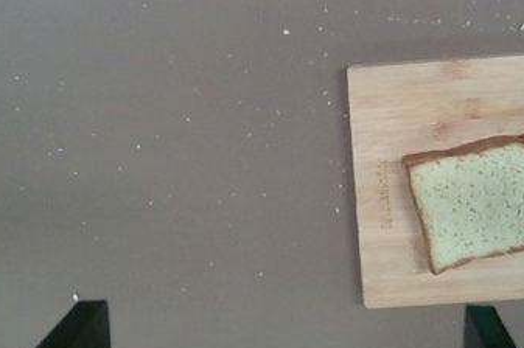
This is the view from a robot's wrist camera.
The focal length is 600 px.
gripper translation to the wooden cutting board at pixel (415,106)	90 millimetres to the right, 10 millimetres up, 383 millimetres forward
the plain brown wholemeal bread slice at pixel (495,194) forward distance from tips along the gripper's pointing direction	374 millimetres
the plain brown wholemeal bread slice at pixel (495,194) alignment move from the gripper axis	162 millimetres to the right, 70 millimetres down
